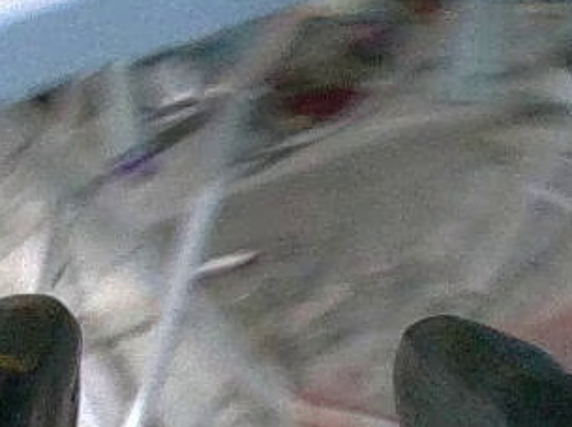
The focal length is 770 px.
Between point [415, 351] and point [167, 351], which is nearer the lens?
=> Point [415, 351].
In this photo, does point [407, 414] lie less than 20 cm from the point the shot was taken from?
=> Yes.
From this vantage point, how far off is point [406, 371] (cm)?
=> Approx. 10.2 cm.
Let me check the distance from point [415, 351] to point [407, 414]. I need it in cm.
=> Approx. 0.8 cm.
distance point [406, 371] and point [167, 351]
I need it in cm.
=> Approx. 71.1 cm.
